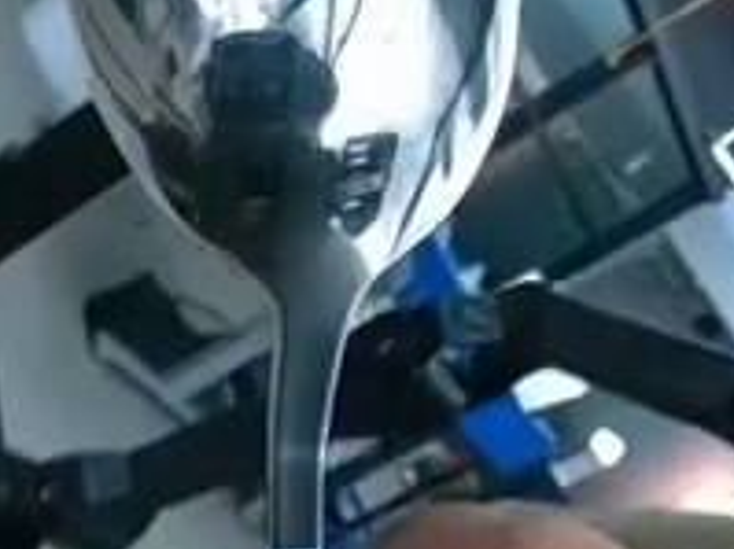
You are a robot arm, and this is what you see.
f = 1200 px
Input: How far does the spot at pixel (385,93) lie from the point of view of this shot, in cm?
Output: 10
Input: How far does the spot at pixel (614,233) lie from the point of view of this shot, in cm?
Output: 512
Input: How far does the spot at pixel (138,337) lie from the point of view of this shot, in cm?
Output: 391
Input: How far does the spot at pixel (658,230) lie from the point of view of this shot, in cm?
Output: 511
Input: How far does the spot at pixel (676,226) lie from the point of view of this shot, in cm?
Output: 512
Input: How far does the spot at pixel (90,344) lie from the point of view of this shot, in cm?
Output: 380
